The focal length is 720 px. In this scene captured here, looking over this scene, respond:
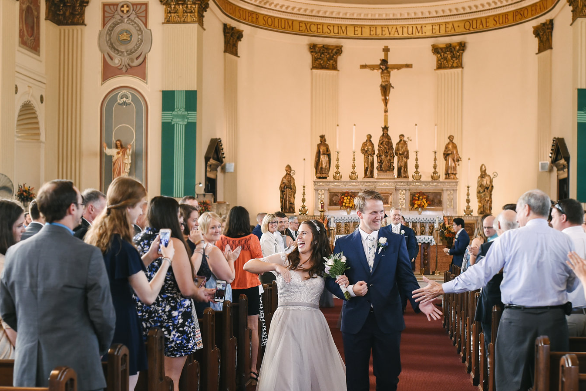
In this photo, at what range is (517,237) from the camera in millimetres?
4624

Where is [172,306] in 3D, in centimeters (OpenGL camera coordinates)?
(-80, -73, -476)

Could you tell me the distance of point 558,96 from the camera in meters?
16.7

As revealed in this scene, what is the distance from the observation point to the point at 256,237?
7107 millimetres

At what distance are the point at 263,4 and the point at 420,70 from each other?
4810mm

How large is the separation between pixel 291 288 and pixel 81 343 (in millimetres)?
2068

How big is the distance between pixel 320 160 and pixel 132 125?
17.9 feet

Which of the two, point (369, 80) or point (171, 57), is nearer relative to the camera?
point (171, 57)

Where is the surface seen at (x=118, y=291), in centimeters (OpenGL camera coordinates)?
(-95, -52, -396)

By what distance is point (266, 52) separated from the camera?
65.4 feet

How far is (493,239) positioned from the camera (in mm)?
7190

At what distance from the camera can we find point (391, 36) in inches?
804

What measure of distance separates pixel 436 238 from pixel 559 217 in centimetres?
1265

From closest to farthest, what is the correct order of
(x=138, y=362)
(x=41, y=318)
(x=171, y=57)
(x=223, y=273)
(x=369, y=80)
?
(x=41, y=318)
(x=138, y=362)
(x=223, y=273)
(x=171, y=57)
(x=369, y=80)

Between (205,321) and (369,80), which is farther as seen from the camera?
(369,80)

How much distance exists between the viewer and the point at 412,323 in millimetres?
11620

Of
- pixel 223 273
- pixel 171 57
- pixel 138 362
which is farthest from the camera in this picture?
pixel 171 57

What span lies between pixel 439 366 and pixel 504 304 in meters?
3.55

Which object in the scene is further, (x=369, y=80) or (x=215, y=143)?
(x=369, y=80)

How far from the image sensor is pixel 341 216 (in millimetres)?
18431

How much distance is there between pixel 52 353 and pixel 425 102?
18.3m

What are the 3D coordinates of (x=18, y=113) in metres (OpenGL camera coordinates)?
(-5.78, 1.72, -15.57)

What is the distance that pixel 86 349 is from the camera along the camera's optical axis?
3.43 m
